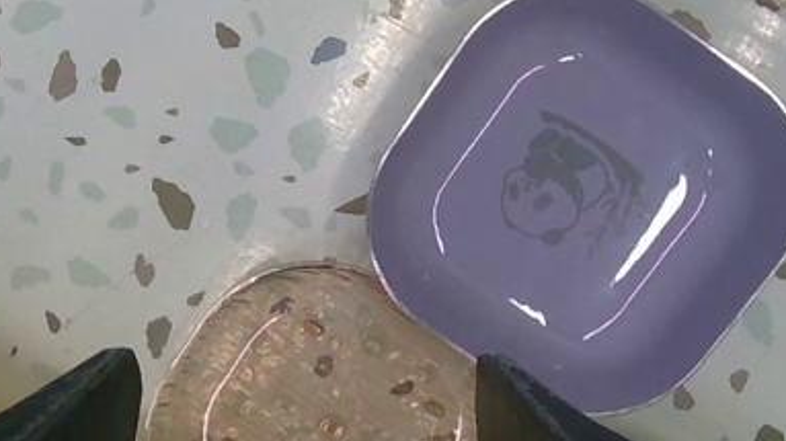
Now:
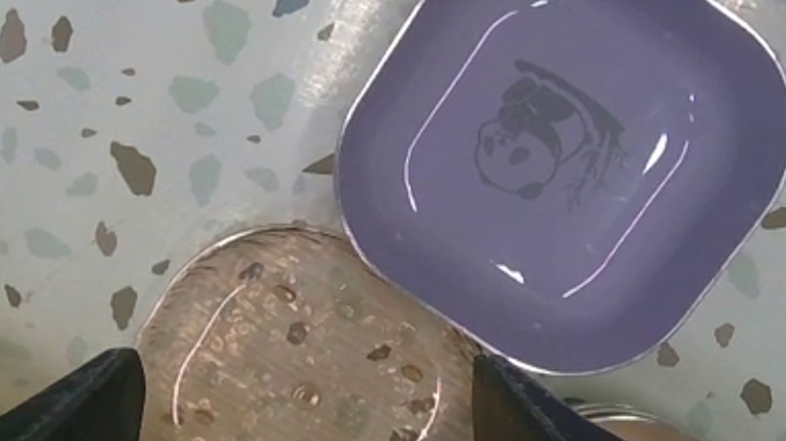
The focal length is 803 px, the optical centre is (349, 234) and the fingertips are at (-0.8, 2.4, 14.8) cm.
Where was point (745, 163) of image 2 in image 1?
[761, 214]
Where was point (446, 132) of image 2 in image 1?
[473, 178]
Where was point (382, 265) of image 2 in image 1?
[409, 303]
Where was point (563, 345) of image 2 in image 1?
[582, 386]
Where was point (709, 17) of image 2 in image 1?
[727, 76]
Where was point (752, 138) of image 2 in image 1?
[767, 191]
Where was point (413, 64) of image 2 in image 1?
[445, 113]
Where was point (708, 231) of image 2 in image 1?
[724, 279]
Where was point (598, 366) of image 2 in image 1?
[615, 407]
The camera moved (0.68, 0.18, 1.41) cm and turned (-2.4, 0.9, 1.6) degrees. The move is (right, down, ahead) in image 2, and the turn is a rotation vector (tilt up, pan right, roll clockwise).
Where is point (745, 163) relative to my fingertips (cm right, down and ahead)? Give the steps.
Same point in image 1: (761, 214)
Lens distortion: small
With the camera's turn undone = (761, 214) rotated by (2.4, -0.9, -1.6) degrees = (745, 169)
Shift in y = 169 - 163 = 6 px, too small to triangulate
Depth ≈ 29.6 cm
Right of the camera = (x - centre x) × depth / focal length = (745 - 349) × 29.6 / 803 = 14.6 cm
Down from the camera = (y - centre y) × depth / focal length = (163 - 234) × 29.6 / 803 = -2.6 cm
From the fingertips = (right, down, depth) - fingertips = (14.6, -2.6, 29.6) - (-0.8, 2.4, 14.8) = (15.4, -5.0, 14.8) cm
Between the fingers? no
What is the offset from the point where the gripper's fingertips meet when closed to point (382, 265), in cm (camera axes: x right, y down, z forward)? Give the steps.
Same point in image 1: (409, 303)
Lens distortion: small
With the camera's turn undone = (409, 303) rotated by (2.4, -0.9, -1.6) degrees = (398, 268)
Shift in x = 398 - 382 = 16 px
Pixels from centre = 398 - 349 = 49 px
Depth = (focal length × move right - pixels from centre × move ahead) / shift = (803 × 0.68 - 49 × 1.41) / 16 = (546.04 - 69.09) / 16 = 476.95 / 16 = 29.8 cm
Right of the camera = (x - centre x) × depth / focal length = (382 - 349) × 29.8 / 803 = 1.2 cm
Down from the camera = (y - centre y) × depth / focal length = (265 - 234) × 29.8 / 803 = 1.2 cm
From the fingertips = (right, down, depth) - fingertips = (1.2, 1.2, 29.8) - (-0.8, 2.4, 14.8) = (2.0, -1.2, 15.0) cm
Between the fingers? no
